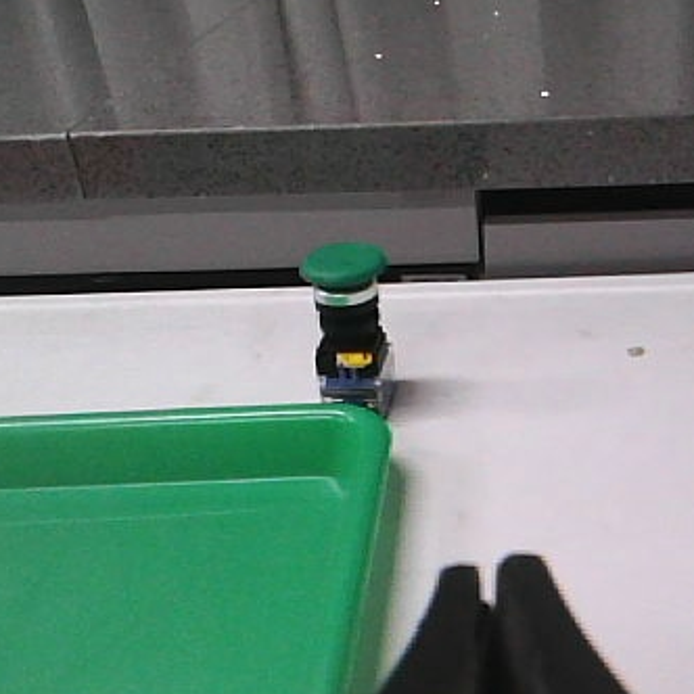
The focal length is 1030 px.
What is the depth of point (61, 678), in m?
0.349
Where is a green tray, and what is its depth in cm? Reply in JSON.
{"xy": [95, 617], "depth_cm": 37.4}
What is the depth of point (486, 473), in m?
0.439
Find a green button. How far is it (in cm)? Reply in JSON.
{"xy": [339, 266], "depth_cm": 45.0}
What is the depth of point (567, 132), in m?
0.557
